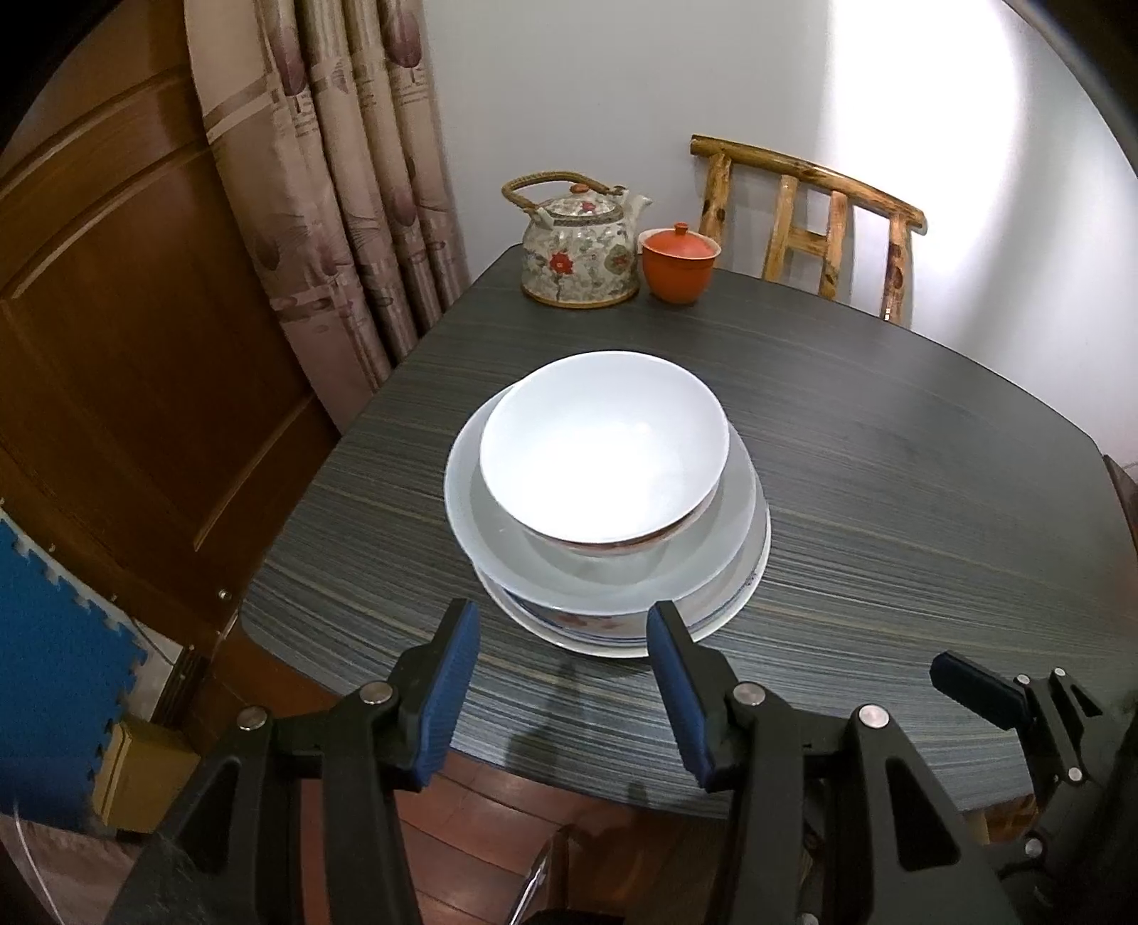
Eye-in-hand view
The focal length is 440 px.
- Measure the width of the top bowl seen at <606, 445> from the image. Report lengths in cm.
= 11.2
- What's the range from the camera to the flowered teapot in cm?
= 38.5
- The top bowl seen at <606, 445> is how far from the camera in cm?
= 19.9
